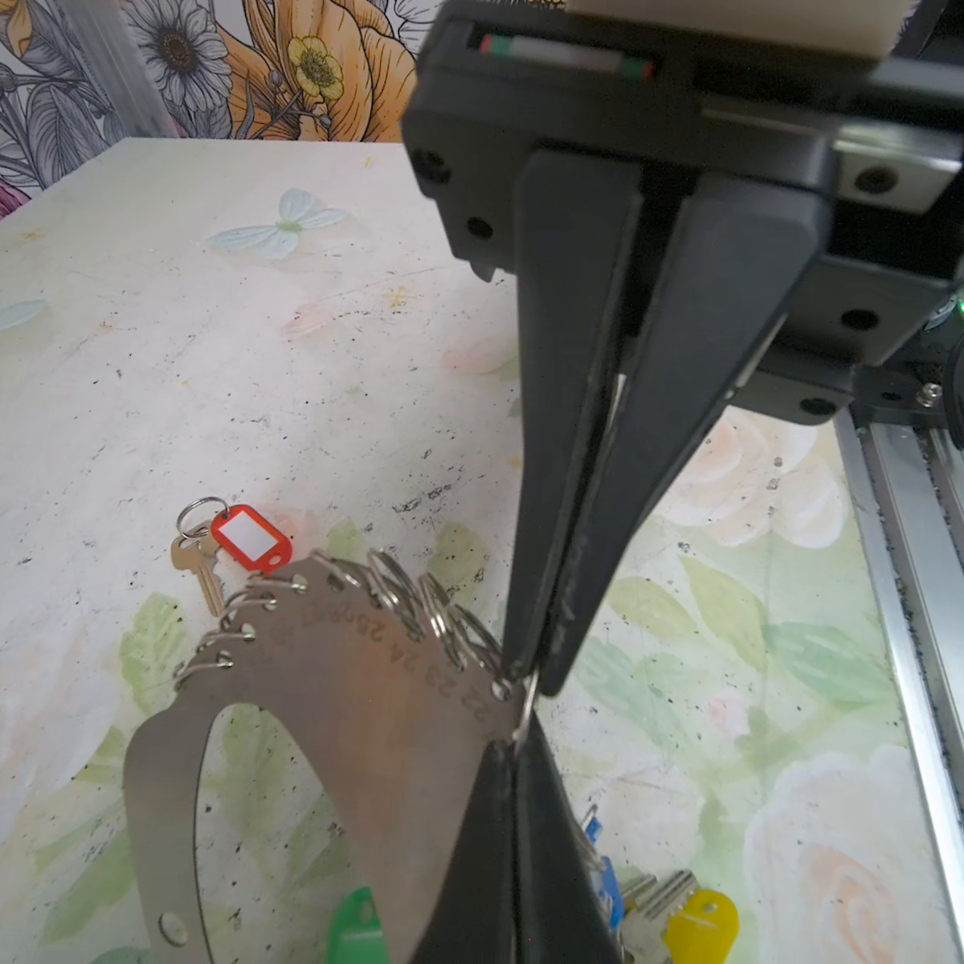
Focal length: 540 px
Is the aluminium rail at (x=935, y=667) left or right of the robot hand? right
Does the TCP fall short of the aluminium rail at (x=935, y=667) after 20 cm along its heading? no
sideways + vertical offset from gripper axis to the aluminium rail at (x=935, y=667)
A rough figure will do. 17 cm to the right, 8 cm down
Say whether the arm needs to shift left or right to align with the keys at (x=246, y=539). left
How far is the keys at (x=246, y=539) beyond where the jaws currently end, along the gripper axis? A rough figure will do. 17 cm
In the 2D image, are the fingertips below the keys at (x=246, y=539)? yes
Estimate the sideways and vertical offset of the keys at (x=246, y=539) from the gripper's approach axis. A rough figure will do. 13 cm to the left, 7 cm down
